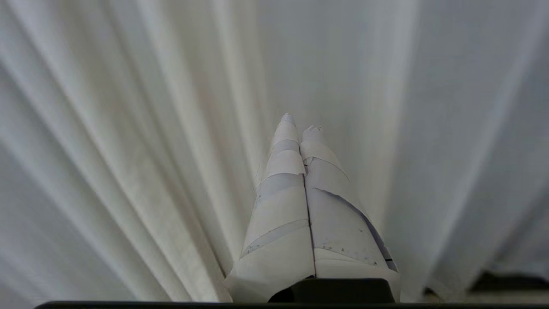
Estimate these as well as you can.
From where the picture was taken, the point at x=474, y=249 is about 81.3 cm away.
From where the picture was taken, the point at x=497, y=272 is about 104.1 cm away.
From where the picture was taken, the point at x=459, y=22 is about 43.9 cm away.
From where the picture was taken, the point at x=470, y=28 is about 44.2 cm away.
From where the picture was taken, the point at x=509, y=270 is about 102.8 cm away.
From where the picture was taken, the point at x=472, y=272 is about 89.8 cm away.
